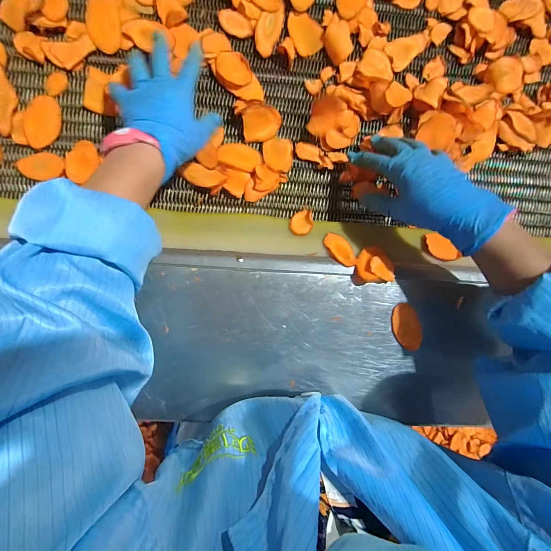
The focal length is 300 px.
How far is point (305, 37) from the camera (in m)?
0.409
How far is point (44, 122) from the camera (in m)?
0.379
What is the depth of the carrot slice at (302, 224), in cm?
39.1
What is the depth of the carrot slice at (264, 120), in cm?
39.6
